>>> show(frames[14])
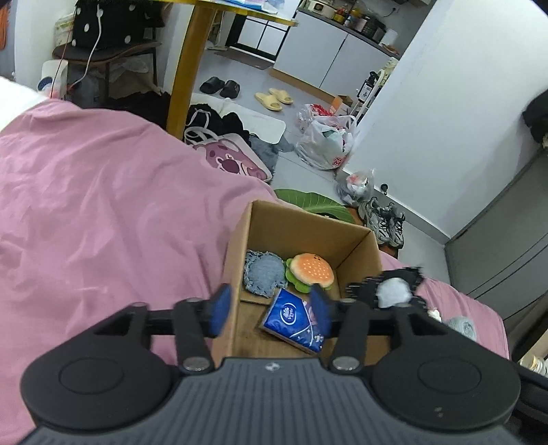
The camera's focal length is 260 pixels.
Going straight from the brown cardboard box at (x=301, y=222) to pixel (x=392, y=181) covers 44.4 inches.
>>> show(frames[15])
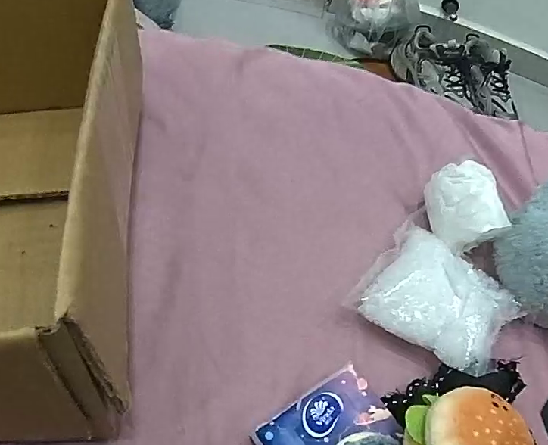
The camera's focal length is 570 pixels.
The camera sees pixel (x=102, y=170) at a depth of 6.3 inches.
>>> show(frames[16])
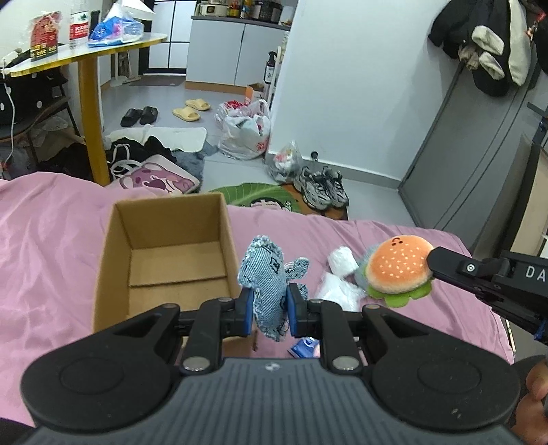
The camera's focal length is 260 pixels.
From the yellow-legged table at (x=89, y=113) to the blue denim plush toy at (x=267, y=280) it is 33.7 inches.
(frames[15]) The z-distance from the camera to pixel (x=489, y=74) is 39.2 inches.
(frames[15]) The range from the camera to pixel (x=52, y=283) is 8.5 inches.
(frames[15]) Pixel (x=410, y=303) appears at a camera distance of 8.8 inches.
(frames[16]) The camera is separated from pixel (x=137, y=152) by 38.7 inches.
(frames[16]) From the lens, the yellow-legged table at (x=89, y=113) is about 24.0 inches away.
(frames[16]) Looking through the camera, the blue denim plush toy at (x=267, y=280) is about 5.4 inches away.
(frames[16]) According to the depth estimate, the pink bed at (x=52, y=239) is 11.3 inches from the camera.
